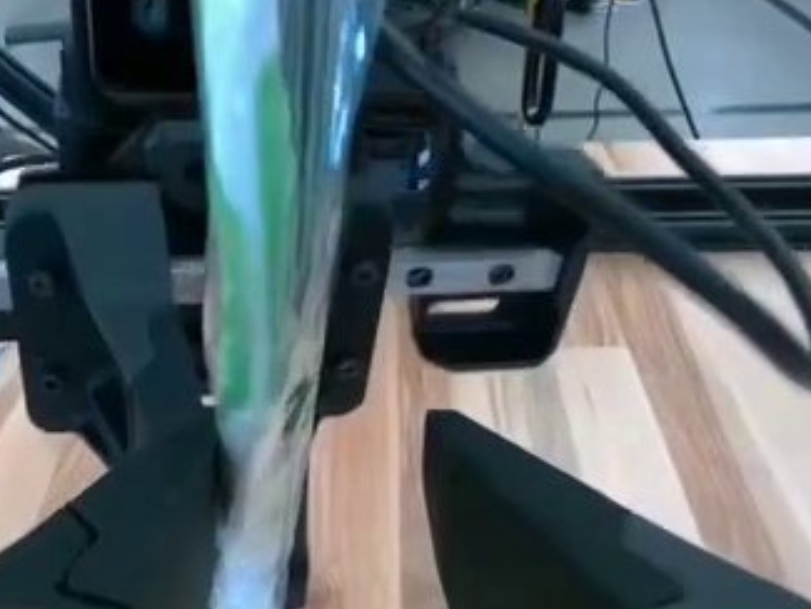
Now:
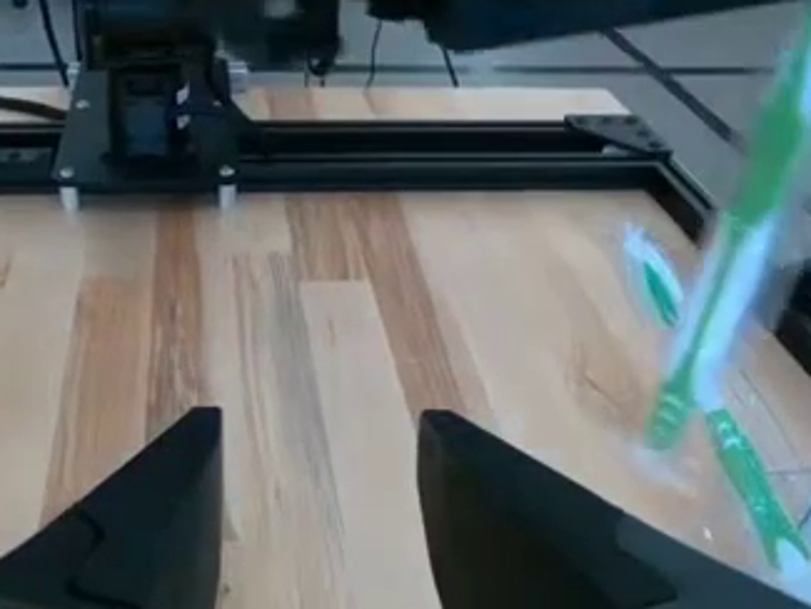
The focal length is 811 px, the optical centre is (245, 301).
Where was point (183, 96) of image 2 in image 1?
[424, 159]
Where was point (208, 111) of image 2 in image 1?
[447, 174]
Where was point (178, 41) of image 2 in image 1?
[418, 108]
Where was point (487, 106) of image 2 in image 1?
[748, 158]
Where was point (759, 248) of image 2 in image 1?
out of view
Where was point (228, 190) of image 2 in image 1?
[469, 251]
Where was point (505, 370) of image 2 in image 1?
[796, 452]
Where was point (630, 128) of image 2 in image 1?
out of view
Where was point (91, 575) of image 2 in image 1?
on the gripper
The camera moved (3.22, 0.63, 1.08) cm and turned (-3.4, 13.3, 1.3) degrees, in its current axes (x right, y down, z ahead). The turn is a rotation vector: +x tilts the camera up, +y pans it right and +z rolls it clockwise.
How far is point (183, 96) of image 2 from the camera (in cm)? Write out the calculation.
Same point in image 1: (424, 159)
Lens distortion: small
Corrected for the turn = (424, 159) rotated by (3.4, -13.3, -1.3) degrees = (230, 111)
Shift in x = 230 - 183 = 47 px
Pixels from centre = 230 - 245 = -15 px
Depth = (focal length · move right - pixels from centre · move ahead) / shift = (811 · 3.22 - (-15) · 1.08) / 47 = (2611.42 - (-16.2)) / 47 = 2627.62 / 47 = 55.9 cm
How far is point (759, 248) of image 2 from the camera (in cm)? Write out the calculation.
Same point in image 1: out of view, so can't triangulate
Estimated depth ≈ 19.2 cm
